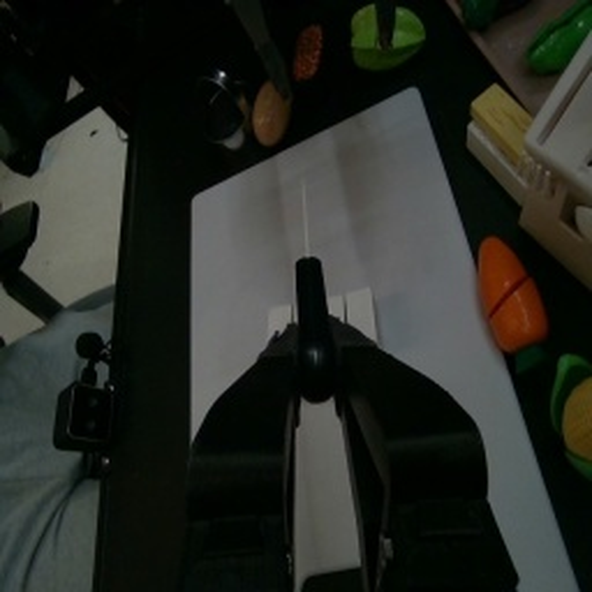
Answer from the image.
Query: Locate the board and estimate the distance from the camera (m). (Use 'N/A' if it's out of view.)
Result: (417,257), 0.306 meters
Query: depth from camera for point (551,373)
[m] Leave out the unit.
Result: 0.244
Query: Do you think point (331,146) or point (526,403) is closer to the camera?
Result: point (526,403)
